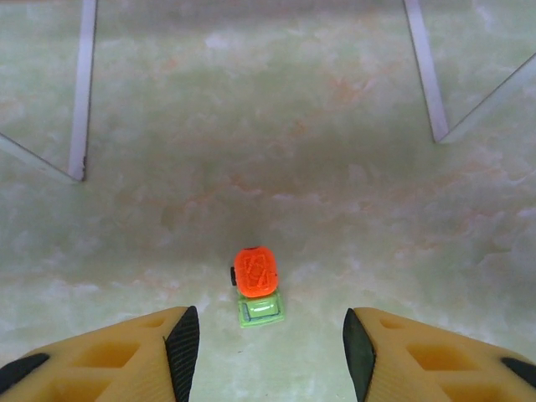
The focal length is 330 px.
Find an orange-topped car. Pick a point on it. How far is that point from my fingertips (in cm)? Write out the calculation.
Where the fingertips would meet: pixel (271, 303), depth ≈ 9.5 cm
Orange-topped car: pixel (254, 272), depth ≈ 19.5 cm
Ahead = object depth - fingertip depth = 19.5 - 9.5 = 10.0 cm
Right of the fingertips ≈ -0.9 cm
Down from the fingertips ≈ 1.3 cm
Total distance = √(ahead² + right² + down²) = √(10.0² + (-0.9)² + 1.3²) = 10.1 cm
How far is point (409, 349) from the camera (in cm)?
6.9
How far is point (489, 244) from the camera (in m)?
0.231
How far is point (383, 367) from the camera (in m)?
0.067
